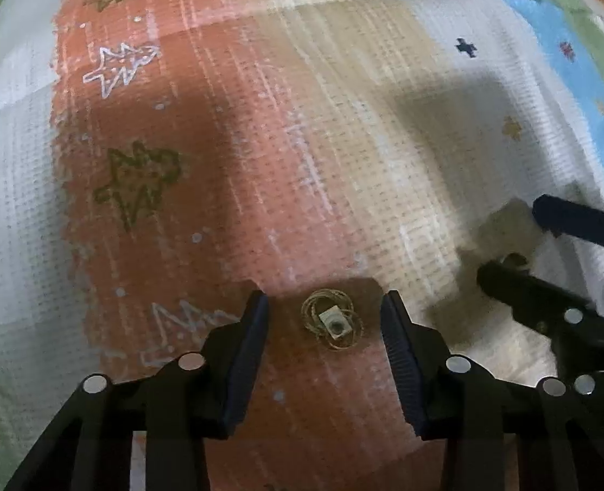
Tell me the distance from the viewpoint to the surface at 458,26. 16.0 cm
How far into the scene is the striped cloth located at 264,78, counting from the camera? 13.8 cm
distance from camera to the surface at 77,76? 12.7 cm
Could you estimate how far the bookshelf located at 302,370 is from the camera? can't see any bookshelf
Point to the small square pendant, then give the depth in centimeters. 332,323, 12.4 cm
